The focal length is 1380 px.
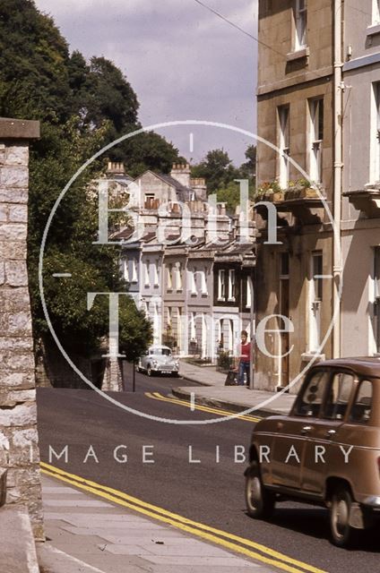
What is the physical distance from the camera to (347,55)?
1403 inches

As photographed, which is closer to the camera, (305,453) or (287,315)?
(305,453)

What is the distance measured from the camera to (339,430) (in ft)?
43.8

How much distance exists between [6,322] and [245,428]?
1525 cm

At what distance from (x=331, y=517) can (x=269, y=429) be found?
1.97m

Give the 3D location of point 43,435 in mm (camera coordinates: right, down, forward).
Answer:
(-2626, 2674, 24703)

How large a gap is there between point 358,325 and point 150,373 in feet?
128

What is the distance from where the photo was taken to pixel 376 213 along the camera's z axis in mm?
33844

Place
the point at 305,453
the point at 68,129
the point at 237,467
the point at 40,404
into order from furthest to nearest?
the point at 68,129 > the point at 40,404 > the point at 237,467 > the point at 305,453

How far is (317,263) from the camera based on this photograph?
37.5 m

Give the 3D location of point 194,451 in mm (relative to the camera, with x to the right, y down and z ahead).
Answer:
(65, 2684, 22375)

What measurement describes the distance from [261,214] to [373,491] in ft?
89.7

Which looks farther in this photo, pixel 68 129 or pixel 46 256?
pixel 68 129

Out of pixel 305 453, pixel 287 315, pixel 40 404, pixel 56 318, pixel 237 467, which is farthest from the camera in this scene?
pixel 56 318

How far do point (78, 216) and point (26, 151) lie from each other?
46.3 meters

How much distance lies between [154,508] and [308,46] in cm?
2408

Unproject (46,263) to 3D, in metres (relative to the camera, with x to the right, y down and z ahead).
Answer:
(-5.70, -0.91, 54.66)

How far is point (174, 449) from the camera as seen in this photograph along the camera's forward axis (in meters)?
22.6

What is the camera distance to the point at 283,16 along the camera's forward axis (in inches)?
1559

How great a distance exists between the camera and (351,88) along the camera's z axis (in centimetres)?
3525

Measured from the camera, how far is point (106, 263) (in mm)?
61344

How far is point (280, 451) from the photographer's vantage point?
14703 mm

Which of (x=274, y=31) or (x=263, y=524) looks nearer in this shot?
(x=263, y=524)
